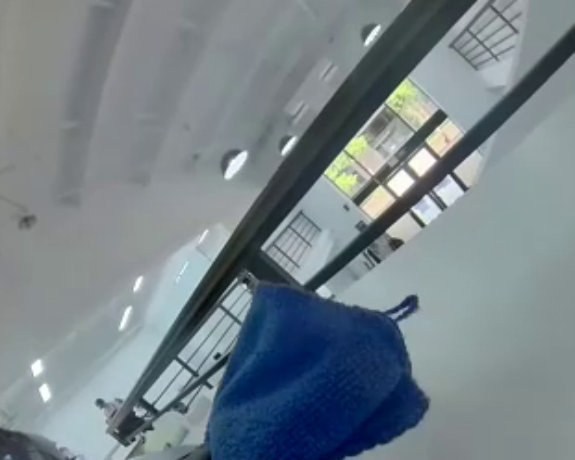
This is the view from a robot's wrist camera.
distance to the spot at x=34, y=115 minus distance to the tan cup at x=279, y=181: Not in this picture.
pixel of the cloth: x=297, y=420
